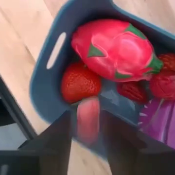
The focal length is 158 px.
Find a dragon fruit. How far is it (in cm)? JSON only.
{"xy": [115, 48], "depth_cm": 11.4}
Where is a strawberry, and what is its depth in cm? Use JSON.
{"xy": [80, 82], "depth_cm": 14.0}
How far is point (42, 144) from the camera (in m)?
0.06
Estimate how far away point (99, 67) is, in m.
0.12
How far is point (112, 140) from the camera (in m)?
0.08
